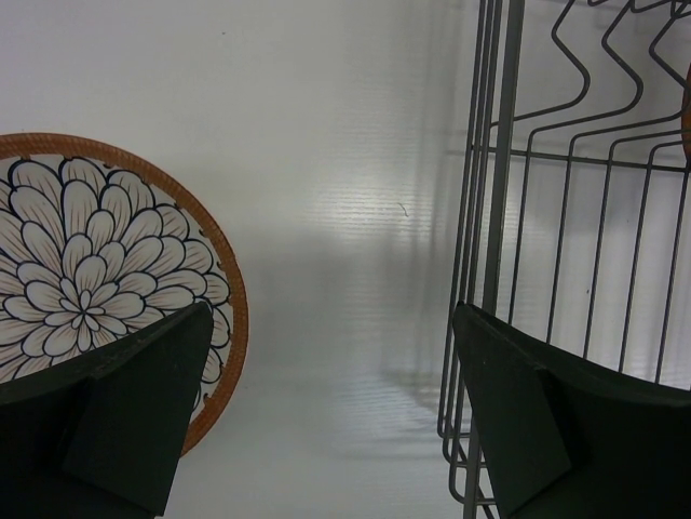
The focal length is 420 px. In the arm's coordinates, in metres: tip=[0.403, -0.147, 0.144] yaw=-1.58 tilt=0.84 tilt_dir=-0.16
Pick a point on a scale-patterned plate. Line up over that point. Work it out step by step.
Scale-patterned plate: at (109, 248)
Where the gripper would land: (305, 278)
Offset right in the picture ≈ -0.117 m
Offset up in the picture ≈ 0.022 m
Picture right, in the arm's axes = (cos(yaw), sin(yaw)) = (cos(-1.58), sin(-1.58)) = (-0.009, -1.000)
Picture up, in the arm's axes = (-sin(yaw), cos(yaw)) = (1.000, -0.009)
Move = offset right × picture right + offset up × picture up = -0.117 × (-0.009, -1.000) + 0.022 × (1.000, -0.009) = (0.023, 0.117) m
New position = tip + move = (0.403, -0.147) + (0.023, 0.117) = (0.426, -0.030) m
Distance to move = √(0.023² + 0.117²) = 0.119 m
Lined up to begin with (within 0.02 m)? 0.119 ≥ 0.02, so no
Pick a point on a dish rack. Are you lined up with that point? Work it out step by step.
Dish rack: at (574, 235)
Where the gripper would land: (305, 278)
Offset right in the picture ≈ 0.194 m
Offset up in the picture ≈ 0.027 m
Picture right, in the arm's axes = (cos(yaw), sin(yaw)) = (cos(-1.58), sin(-1.58)) = (-0.009, -1.000)
Picture up, in the arm's axes = (-sin(yaw), cos(yaw)) = (1.000, -0.009)
Move = offset right × picture right + offset up × picture up = 0.194 × (-0.009, -1.000) + 0.027 × (1.000, -0.009) = (0.025, -0.194) m
New position = tip + move = (0.403, -0.147) + (0.025, -0.194) = (0.428, -0.341) m
Distance to move = √(0.025² + (-0.194)²) = 0.196 m
Lined up (within 0.02 m)? 0.196 ≥ 0.02, so no
